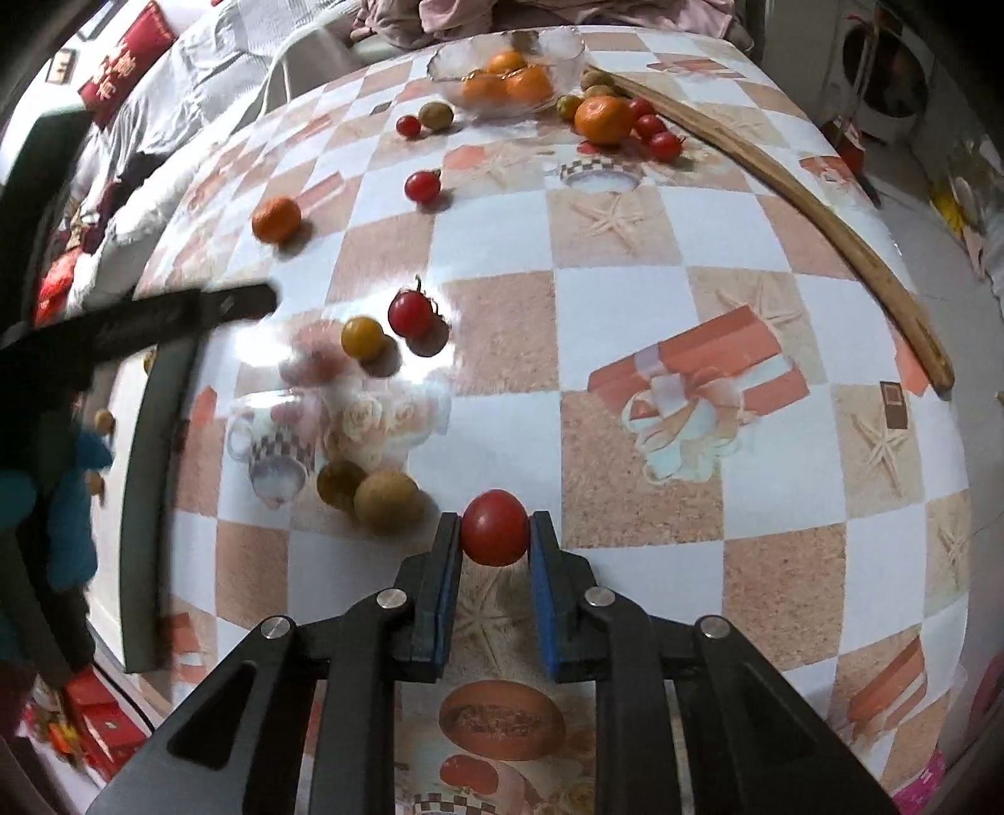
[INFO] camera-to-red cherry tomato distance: 108 mm
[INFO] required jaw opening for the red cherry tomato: 20 mm
